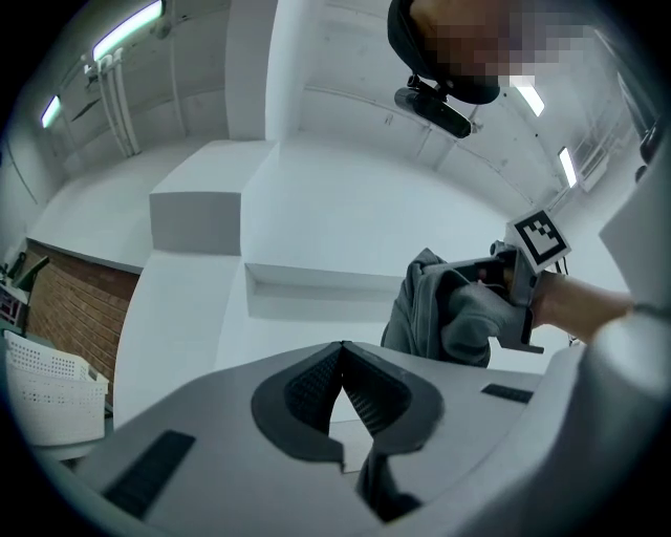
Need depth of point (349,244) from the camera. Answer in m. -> 0.622 m from the camera.
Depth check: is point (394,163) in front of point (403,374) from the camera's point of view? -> No.
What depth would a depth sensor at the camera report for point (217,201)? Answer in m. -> About 0.396 m from the camera.
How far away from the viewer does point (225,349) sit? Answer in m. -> It's roughly 0.352 m from the lens.
